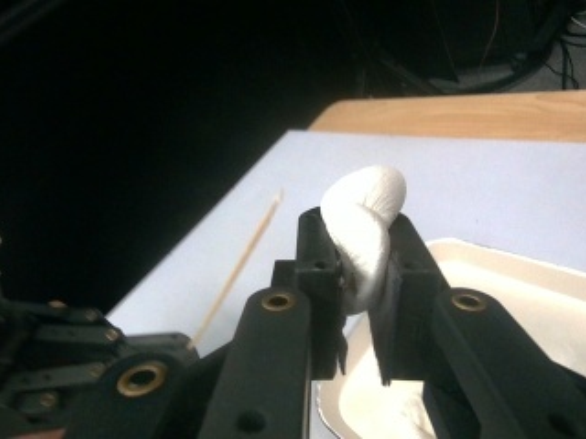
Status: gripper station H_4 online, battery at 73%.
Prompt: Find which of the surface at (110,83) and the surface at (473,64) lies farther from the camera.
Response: the surface at (473,64)

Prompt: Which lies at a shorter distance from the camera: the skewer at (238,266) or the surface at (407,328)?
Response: the surface at (407,328)

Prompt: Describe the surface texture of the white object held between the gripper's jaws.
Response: It looks mostly smooth and twisted, with fine creases or lines on its surface.

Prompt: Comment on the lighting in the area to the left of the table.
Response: The area to the left of the table is very dark, with almost no detail visible.

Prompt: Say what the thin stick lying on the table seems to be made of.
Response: Wood or bamboo

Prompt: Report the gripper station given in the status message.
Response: The gripper station is H_4.

